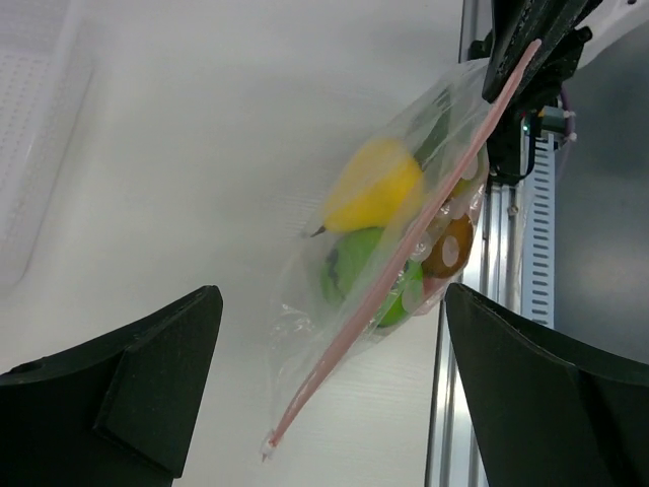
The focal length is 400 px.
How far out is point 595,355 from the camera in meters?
0.087

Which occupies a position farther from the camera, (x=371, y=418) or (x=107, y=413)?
(x=371, y=418)

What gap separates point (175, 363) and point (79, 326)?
1.215 ft

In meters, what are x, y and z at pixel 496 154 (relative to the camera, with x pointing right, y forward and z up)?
(0.201, 0.476, 0.108)

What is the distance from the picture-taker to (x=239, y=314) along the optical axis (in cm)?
42.0

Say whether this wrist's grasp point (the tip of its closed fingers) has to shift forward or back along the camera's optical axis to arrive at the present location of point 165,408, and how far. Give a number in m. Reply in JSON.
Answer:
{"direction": "back", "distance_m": 0.048}

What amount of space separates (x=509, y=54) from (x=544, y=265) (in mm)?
380

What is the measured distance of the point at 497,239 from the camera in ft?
1.522

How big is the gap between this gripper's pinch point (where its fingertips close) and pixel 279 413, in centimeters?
29.9

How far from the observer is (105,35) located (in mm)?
484

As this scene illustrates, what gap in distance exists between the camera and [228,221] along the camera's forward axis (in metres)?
0.442

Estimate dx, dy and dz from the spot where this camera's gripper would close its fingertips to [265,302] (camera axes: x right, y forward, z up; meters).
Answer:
(-0.070, 0.276, -0.044)

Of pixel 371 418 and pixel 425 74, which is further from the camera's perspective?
pixel 425 74

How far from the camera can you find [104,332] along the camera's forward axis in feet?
1.328

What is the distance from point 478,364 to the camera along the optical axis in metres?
0.115

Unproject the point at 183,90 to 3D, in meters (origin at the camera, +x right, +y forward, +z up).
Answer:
(-0.177, 0.475, 0.185)

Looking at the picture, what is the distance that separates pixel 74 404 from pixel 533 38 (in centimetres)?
16.8

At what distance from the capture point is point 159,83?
0.474 meters

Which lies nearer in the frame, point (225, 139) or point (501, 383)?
point (501, 383)

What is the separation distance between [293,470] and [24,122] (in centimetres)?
48.1

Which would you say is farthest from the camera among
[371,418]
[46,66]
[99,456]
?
[46,66]

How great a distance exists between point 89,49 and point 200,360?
512 mm

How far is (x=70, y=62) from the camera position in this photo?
1.248 feet

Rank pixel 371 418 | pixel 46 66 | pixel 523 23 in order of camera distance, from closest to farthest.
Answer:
pixel 523 23 → pixel 371 418 → pixel 46 66

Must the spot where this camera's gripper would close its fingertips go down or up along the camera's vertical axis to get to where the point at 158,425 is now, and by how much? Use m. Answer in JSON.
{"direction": "down", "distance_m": 0.026}

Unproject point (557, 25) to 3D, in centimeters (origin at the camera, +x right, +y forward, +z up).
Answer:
(7.8, 13.5, 7.5)

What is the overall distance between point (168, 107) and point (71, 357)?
45.4cm
